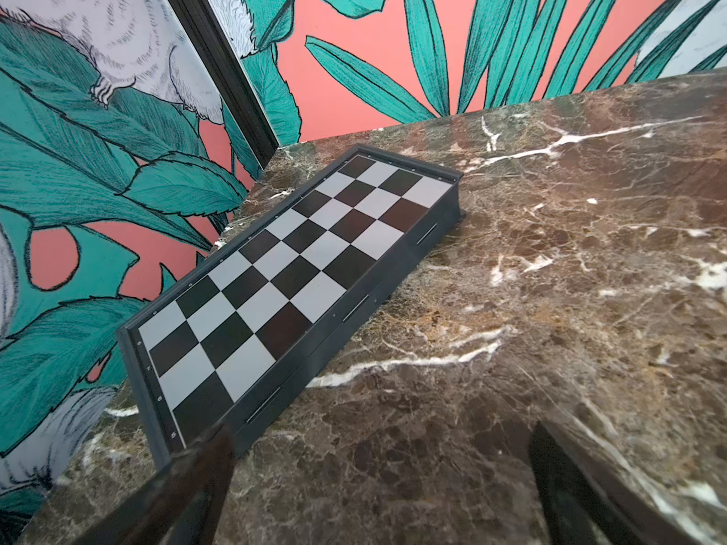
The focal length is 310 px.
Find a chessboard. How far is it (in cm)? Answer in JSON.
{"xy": [237, 320], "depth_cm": 20.0}
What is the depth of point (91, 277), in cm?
27.0
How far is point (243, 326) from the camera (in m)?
0.195
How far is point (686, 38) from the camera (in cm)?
32.4
